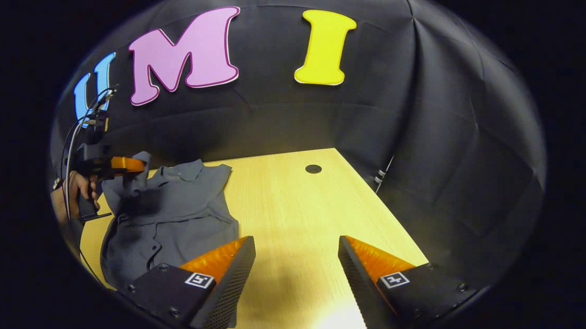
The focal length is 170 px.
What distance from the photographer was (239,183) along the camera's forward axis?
50.2 centimetres

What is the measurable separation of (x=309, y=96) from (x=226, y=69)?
0.870 ft

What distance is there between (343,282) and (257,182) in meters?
0.390

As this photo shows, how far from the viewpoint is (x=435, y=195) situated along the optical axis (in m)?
0.422

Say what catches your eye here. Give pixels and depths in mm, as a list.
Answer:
- pale wooden table [296,221]: 368 mm
- grey button-front short-sleeved shirt [170,214]: 352 mm

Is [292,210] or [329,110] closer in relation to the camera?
[292,210]

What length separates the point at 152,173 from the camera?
0.551 meters

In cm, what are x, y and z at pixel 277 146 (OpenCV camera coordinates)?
(-5.8, -7.6, 63.3)

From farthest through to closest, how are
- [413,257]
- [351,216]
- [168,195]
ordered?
[168,195]
[351,216]
[413,257]

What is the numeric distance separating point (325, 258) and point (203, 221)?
296mm

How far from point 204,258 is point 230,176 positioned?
0.470 metres

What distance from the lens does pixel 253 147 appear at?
2.004 ft

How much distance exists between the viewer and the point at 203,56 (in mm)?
307

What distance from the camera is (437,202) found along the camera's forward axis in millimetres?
414

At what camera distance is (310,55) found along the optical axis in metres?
0.379

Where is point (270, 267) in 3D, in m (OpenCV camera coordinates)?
(-0.043, 0.221, 0.260)

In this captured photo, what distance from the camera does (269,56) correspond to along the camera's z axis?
36.0 centimetres

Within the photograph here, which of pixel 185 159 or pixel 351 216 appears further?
pixel 185 159
